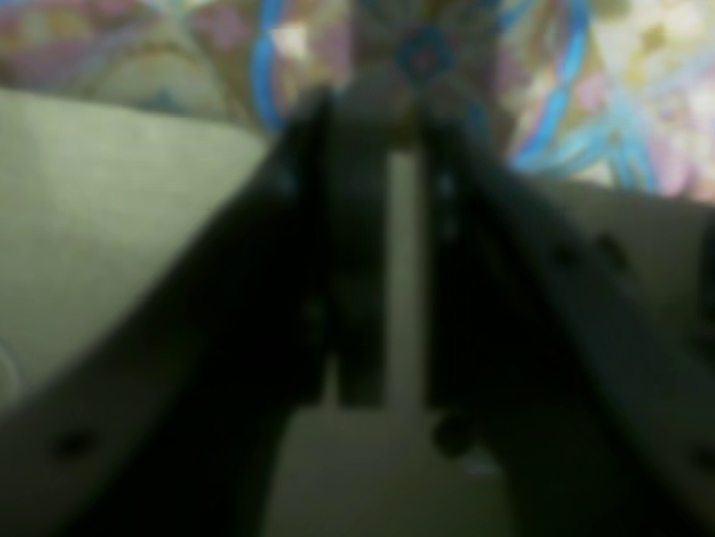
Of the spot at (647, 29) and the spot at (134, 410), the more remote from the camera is the spot at (647, 29).
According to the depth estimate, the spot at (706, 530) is 5.2 cm from the camera.
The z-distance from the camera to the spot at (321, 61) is 18.4 cm.
